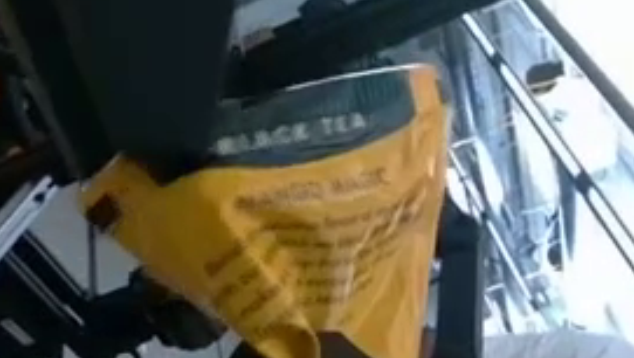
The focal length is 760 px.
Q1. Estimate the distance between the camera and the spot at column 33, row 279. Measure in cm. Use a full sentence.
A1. The z-distance from the camera to the spot at column 33, row 279 is 70.3 cm.

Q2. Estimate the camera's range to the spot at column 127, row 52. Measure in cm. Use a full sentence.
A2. Relative to the camera, the spot at column 127, row 52 sits at a depth of 9.0 cm.

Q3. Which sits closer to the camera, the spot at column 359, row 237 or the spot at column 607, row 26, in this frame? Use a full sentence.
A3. Measured from the camera, the closer of the spot at column 359, row 237 and the spot at column 607, row 26 is the spot at column 359, row 237.

